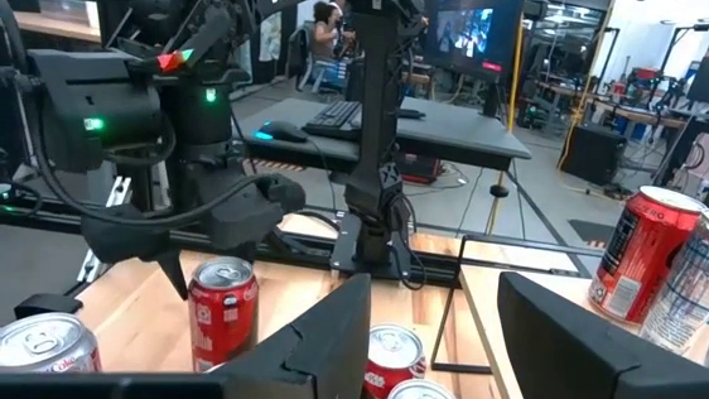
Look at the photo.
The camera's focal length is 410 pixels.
Prompt: how to center the jaws on the Diet Coke can at (48, 345)? left or right, up or down, how much
Response: left: 25.9 centimetres; down: 12.9 centimetres

Prompt: how much distance between gripper fingers and the red can at (222, 292)
Response: about 27.5 centimetres

Prompt: Project the fingertip-to-Diet Coke can at (48, 345) vector onto the approach axis: how long is it?
Response: about 13.9 centimetres

